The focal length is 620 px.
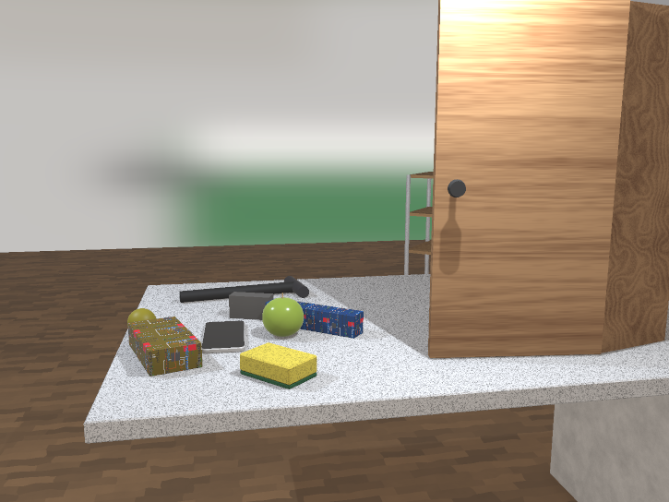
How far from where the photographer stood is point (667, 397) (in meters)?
1.317

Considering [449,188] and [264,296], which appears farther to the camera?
[264,296]

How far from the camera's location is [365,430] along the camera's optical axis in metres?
2.076

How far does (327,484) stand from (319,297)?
664mm

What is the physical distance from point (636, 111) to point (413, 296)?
60.6cm

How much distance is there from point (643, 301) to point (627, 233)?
0.436ft

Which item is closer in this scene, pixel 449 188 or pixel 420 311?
pixel 449 188

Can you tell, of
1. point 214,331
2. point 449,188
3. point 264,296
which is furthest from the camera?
point 264,296

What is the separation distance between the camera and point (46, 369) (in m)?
2.608

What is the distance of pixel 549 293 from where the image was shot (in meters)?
1.001

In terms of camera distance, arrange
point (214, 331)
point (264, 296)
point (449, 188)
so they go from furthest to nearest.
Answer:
1. point (264, 296)
2. point (214, 331)
3. point (449, 188)

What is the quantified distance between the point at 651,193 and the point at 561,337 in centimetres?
28.1

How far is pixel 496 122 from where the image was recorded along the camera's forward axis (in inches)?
37.19

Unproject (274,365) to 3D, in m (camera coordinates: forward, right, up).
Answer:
(0.901, -0.086, -0.166)

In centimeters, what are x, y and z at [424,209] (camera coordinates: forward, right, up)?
(270.7, 38.9, 17.8)

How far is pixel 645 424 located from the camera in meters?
1.390

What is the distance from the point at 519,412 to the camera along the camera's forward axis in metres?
2.205

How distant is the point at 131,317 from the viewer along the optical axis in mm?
1102

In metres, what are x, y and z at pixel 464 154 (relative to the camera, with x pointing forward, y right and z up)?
(0.951, 0.199, 0.147)

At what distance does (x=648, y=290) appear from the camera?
1.061 m

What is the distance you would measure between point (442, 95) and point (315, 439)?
54.66 inches

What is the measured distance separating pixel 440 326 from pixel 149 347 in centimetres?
45.3
